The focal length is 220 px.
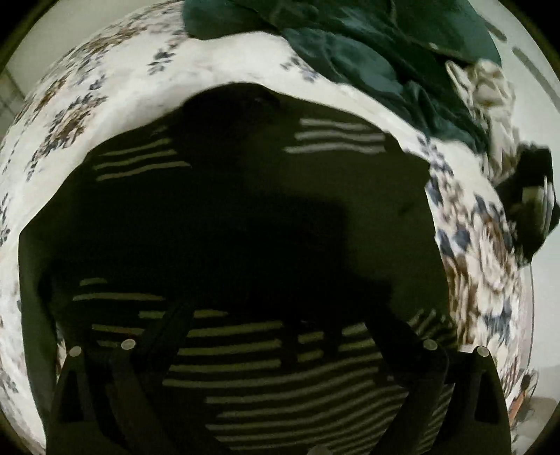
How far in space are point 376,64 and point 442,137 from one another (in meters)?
0.212

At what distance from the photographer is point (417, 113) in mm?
324

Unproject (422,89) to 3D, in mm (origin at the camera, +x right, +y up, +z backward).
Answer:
(315, 321, -303)

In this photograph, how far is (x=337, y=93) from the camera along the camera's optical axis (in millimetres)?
316

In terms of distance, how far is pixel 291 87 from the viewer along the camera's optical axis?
11.75 inches

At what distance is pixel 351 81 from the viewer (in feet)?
1.080

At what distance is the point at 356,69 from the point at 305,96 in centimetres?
15.9

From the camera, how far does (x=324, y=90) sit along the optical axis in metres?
0.312

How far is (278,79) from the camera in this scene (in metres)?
0.297

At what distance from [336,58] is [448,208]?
0.360m

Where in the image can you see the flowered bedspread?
(105, 105)

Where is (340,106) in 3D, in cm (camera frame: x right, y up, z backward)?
(10.9, 22.4, -30.9)

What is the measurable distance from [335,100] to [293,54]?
15.5 cm

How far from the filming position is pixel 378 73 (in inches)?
12.82

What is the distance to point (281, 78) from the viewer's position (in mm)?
300
